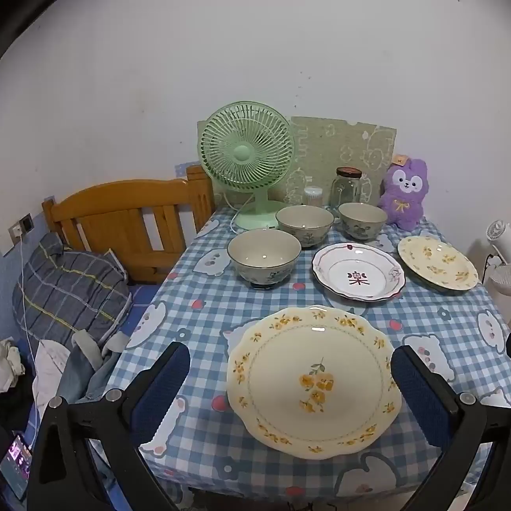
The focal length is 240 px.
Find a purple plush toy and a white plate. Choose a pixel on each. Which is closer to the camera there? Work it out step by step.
Purple plush toy: at (405, 183), depth ~ 59.4 cm
White plate: at (359, 272), depth ~ 46.7 cm
Comparison: 46.7 < 59.4
Closer: white plate
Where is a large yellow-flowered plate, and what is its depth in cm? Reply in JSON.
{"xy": [311, 387], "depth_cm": 27.7}
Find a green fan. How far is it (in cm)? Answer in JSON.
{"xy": [246, 146], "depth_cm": 43.7}
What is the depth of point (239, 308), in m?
0.394
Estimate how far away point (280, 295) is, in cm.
42.0
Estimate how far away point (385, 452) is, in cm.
20.7
